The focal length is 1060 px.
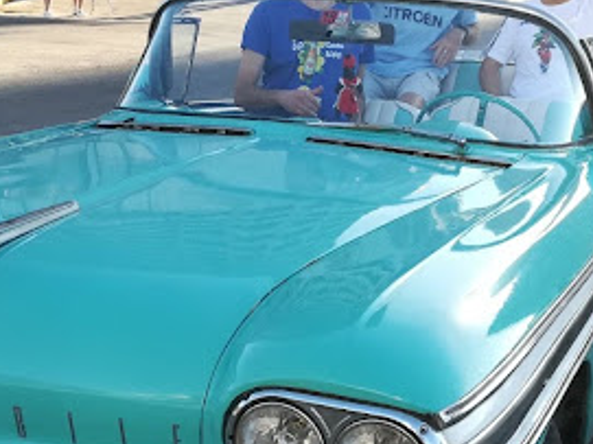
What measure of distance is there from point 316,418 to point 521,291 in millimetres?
611

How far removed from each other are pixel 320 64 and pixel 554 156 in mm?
854

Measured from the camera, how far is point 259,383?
1769 mm

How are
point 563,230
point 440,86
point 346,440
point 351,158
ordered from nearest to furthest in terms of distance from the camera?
point 346,440, point 563,230, point 351,158, point 440,86

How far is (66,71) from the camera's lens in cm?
1274

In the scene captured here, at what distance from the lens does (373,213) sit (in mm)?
2495

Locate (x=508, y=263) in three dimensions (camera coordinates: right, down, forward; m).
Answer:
(0.45, 0.09, 2.22)

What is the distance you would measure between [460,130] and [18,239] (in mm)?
1478

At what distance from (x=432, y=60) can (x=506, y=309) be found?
1.73m

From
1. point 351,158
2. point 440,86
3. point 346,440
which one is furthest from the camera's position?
point 440,86

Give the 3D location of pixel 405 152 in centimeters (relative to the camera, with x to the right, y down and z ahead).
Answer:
(32, -20, 307)

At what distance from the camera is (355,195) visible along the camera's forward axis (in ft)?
8.65

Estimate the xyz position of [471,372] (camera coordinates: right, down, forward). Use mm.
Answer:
(303, 261, 1807)

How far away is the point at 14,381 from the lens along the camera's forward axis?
192 cm

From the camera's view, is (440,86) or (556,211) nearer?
(556,211)

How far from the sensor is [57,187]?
2.71m

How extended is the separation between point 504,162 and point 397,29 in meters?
0.67

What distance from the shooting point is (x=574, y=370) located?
2365 millimetres

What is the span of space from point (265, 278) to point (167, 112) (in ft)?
5.36

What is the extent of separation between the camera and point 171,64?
12.1 feet

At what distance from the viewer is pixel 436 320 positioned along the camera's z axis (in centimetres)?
189

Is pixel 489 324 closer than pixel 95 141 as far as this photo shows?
Yes
